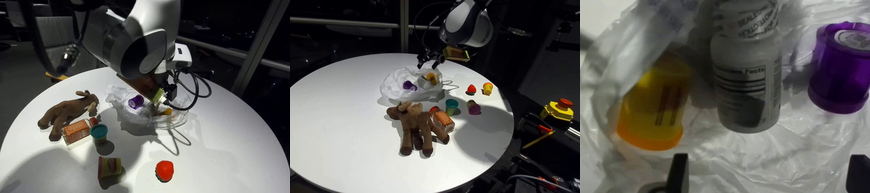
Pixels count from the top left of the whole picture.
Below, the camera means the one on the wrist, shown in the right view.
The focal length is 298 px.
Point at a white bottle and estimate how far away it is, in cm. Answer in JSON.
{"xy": [746, 81], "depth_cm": 18.3}
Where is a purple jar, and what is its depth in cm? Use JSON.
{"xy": [845, 71], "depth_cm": 19.9}
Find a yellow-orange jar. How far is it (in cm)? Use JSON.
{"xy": [655, 109], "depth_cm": 19.6}
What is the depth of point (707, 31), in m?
0.193
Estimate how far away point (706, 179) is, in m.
0.282
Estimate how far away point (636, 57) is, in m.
0.163
